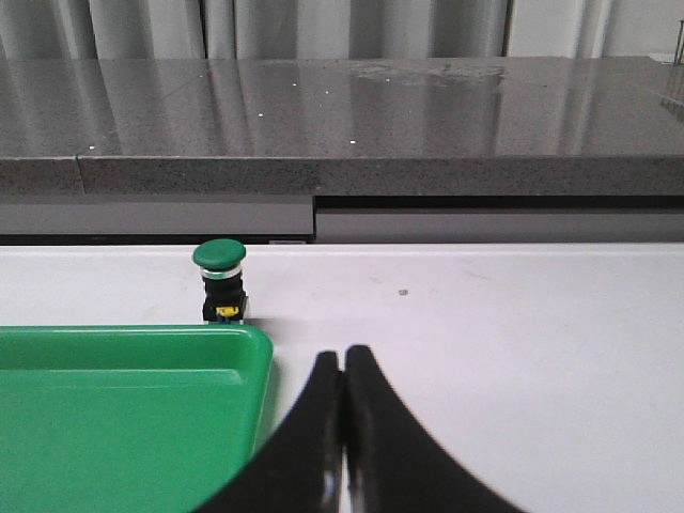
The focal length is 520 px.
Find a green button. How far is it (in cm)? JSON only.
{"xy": [219, 253], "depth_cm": 38.3}
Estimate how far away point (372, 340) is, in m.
0.416
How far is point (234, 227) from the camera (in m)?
0.560
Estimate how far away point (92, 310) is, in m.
0.457
